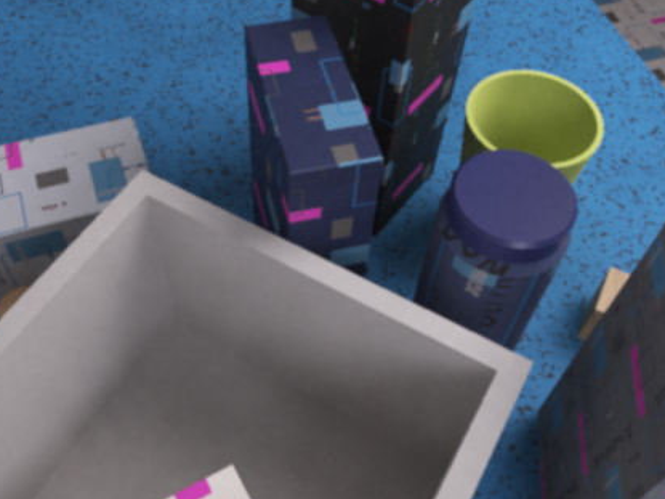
Q1. For the log: distance between the jar at [497, 243] and the box at [310, 143]?
A1. Close to 89 millimetres.

Q2. Let me check the distance from the spot at [411, 374] to the spot at [215, 198].
A2. approx 216 millimetres

Q3. please estimate depth for the jar at [497, 243]
A3. Roughly 320 millimetres from the viewpoint.

Q4. is the camera less than 460 millimetres away from the box at [310, 143]
A4. Yes

Q5. Is the spot at [215, 198] in excess of 1200 millimetres from the lens?
A5. No

Q6. Estimate how far the spot at [303, 29] lies from the spot at [332, 454] in the physical scene.
A6. Somewhere around 220 millimetres.

Q7. Which is at less depth: the spot at [31, 304] or the spot at [52, 156]?
A7. The spot at [31, 304], by the look of it.

Q8. Between the spot at [332, 454] and the spot at [526, 249], which is at greater depth?
A8. It's the spot at [332, 454].

